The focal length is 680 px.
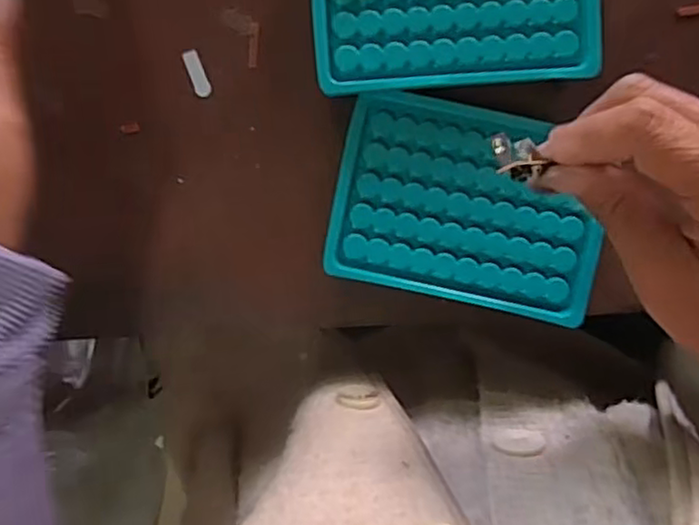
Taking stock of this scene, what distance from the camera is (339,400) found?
344 millimetres

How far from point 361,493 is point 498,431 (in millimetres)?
106

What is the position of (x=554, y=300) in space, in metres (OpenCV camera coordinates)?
(0.104, 0.019, 0.343)

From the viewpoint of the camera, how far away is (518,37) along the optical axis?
32.3 cm

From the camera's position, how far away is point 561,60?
0.325m

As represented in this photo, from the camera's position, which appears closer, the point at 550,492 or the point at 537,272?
the point at 550,492

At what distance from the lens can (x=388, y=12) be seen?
1.063 feet

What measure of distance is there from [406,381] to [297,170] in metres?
0.153

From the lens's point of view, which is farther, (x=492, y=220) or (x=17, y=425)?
(x=492, y=220)

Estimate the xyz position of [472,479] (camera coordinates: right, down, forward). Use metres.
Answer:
(0.057, 0.100, 0.312)

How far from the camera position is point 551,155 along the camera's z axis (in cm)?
25.3

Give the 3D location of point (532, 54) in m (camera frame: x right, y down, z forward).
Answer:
(0.088, -0.100, 0.324)

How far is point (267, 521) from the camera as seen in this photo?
0.872 ft

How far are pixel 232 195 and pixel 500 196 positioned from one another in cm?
13.7

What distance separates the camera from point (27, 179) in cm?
27.2

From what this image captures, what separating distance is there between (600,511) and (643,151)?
146 mm

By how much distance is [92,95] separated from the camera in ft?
1.131

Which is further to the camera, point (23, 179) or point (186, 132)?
point (186, 132)

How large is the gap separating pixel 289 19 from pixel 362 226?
11.1 cm

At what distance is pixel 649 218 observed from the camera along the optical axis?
24.7 centimetres

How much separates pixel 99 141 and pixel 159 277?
76mm
